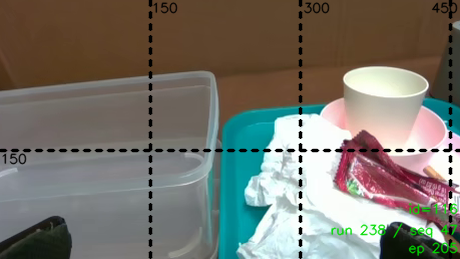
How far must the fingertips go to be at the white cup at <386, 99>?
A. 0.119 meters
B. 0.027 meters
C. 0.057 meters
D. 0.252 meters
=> D. 0.252 meters
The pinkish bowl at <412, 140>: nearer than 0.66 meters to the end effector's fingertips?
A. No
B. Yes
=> B. Yes
